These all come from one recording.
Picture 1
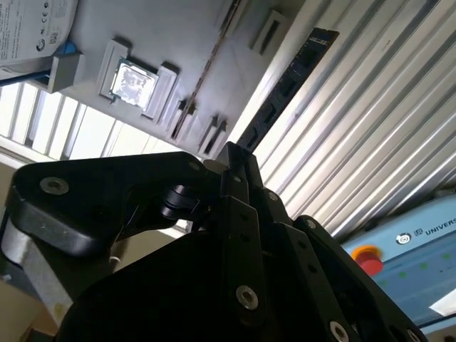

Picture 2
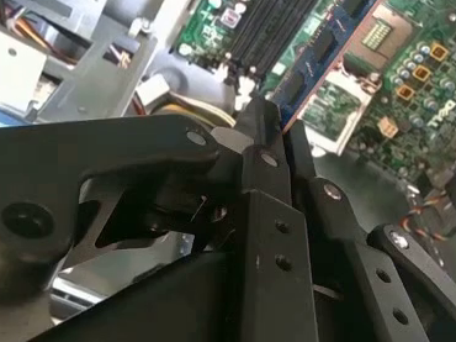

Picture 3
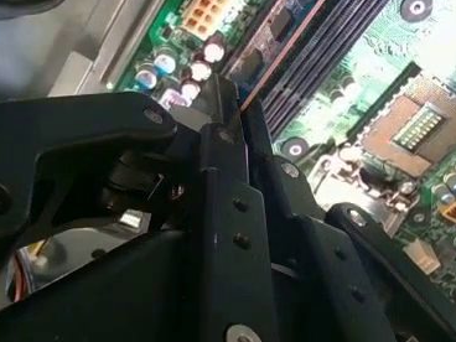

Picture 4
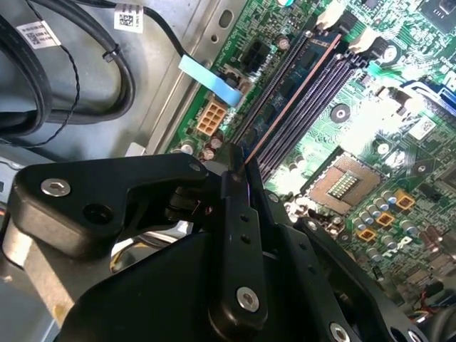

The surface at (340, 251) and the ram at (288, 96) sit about 8.9 cm from each other.
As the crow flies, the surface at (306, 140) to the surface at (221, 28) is 8.3 cm.
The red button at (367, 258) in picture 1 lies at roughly 32.6 cm from the camera.
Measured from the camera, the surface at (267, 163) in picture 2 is 11.7 cm away.
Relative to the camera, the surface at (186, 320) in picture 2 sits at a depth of 7.3 cm.
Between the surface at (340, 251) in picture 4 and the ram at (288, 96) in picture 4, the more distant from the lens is the ram at (288, 96) in picture 4.
